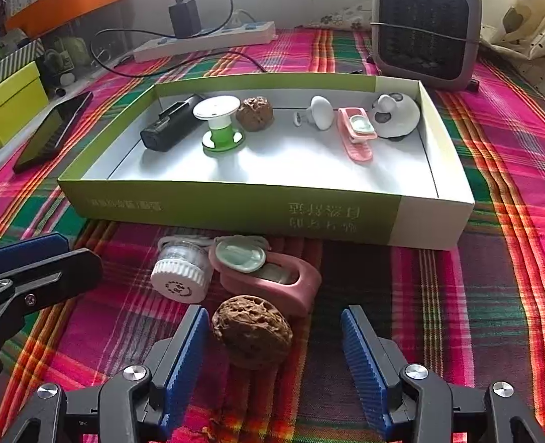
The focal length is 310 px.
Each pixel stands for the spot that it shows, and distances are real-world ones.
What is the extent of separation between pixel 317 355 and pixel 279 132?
168 mm

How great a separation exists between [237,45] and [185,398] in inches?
19.55

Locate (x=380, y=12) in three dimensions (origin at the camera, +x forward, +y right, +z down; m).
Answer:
(0.255, 0.113, -0.220)

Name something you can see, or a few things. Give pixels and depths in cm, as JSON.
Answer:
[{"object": "black charger", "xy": [169, 126], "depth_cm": 22.6}, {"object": "grey heater", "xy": [425, 28], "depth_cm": 24.0}, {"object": "white ribbed-cap jar", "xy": [182, 274], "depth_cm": 12.4}, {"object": "shallow green-and-white box", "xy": [264, 204], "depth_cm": 14.6}, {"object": "pink clip", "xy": [357, 134], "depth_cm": 18.8}, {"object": "round white toy", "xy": [395, 116], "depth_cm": 20.7}]

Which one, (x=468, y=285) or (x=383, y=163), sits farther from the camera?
(x=383, y=163)

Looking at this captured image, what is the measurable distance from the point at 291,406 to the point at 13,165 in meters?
0.41

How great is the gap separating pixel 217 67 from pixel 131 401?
1.299ft

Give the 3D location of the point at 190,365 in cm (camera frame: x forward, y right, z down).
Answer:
(8.9, -2.6, 4.6)

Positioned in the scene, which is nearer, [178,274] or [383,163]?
[178,274]

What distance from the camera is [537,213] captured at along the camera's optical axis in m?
0.15

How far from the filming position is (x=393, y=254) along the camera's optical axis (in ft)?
0.49

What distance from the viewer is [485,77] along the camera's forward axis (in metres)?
0.33

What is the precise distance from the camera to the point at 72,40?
45.2 centimetres

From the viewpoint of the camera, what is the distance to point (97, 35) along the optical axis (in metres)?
0.50

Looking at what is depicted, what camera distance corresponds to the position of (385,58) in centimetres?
28.6

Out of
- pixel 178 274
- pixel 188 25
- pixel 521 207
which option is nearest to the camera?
pixel 178 274

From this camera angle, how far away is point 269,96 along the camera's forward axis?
0.25 metres

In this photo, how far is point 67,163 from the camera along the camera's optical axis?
0.26 metres
